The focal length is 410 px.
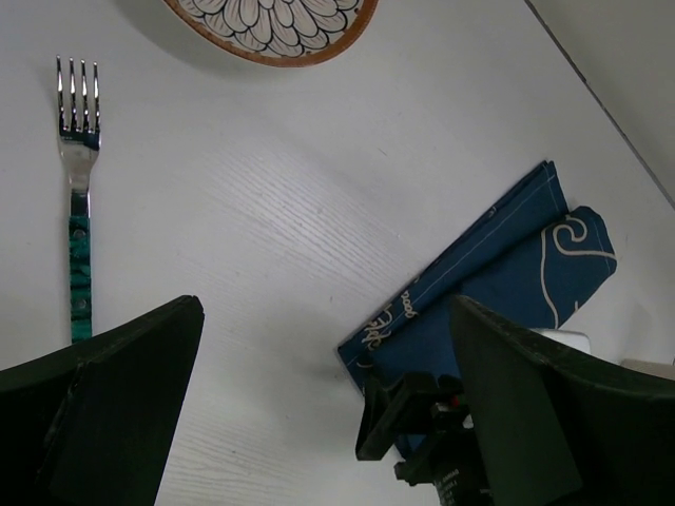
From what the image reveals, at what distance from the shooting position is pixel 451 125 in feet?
1.43

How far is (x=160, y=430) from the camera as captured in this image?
11.6 cm

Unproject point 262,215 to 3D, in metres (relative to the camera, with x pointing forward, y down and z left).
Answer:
(0.339, -0.036, 0.064)

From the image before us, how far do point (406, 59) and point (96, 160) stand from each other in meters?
0.29

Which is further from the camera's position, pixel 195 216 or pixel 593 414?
pixel 195 216

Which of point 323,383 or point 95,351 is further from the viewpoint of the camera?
point 323,383

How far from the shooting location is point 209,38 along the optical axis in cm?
28.6

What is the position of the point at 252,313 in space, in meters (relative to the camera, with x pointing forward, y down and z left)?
(0.340, 0.045, 0.072)

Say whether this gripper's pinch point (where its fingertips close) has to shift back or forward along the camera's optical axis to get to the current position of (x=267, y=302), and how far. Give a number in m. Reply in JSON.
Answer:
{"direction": "forward", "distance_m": 0.196}

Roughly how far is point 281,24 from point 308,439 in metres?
0.36

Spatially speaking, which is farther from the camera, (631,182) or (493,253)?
(631,182)

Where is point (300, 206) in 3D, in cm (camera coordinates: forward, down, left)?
(35.6, -4.5, 3.5)

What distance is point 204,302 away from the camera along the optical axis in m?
0.32

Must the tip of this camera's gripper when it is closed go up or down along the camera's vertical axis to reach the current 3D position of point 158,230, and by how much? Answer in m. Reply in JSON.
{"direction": "up", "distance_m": 0.037}

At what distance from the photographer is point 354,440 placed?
15.64 inches

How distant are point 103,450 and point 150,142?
10.11 inches

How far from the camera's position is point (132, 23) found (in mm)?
285

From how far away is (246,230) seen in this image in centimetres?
33.3

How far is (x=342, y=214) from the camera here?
37.6cm

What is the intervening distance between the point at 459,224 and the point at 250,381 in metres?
0.27

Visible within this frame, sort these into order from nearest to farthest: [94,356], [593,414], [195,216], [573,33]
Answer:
[593,414] < [94,356] < [195,216] < [573,33]

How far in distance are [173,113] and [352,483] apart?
0.37 metres

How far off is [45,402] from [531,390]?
3.67 inches

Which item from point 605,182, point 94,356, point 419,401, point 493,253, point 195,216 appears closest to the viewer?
point 94,356

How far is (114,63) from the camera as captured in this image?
281 mm

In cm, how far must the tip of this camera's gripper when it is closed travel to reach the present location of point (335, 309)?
23.1

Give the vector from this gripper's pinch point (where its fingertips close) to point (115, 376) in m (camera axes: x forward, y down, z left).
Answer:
(-0.057, 0.011, 0.045)
